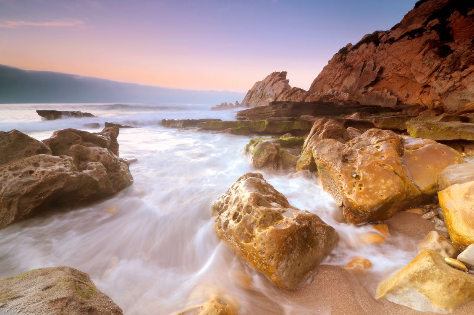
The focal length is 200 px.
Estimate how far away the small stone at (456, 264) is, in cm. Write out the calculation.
Edge pixels: (444, 258), (468, 269)
Actual size ≈ 24.5 cm
Size in the image = √((468 − 444)² + (269 − 258)²) = 26 px
Depth = focal length × actual size / size in the image = 200 × 24.5 / 26 = 188.5 cm
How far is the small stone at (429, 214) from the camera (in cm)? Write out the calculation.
Edge pixels: (421, 217), (437, 210)
Actual size ≈ 25.5 cm
Size in the image = √((437 − 421)² + (217 − 210)²) = 17 px
Depth = focal length × actual size / size in the image = 200 × 25.5 / 17 = 300.0 cm
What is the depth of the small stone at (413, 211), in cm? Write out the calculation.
Edge pixels: (406, 209), (424, 213)
Actual size ≈ 27.3 cm
Size in the image = √((424 − 406)² + (213 − 209)²) = 18 px
Depth = focal length × actual size / size in the image = 200 × 27.3 / 18 = 303.3 cm
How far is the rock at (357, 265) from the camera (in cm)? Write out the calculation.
Edge pixels: (343, 266), (372, 266)
Actual size ≈ 34.8 cm
Size in the image = 372 − 343 = 29 px
Depth = focal length × actual size / size in the image = 200 × 34.8 / 29 = 240.0 cm
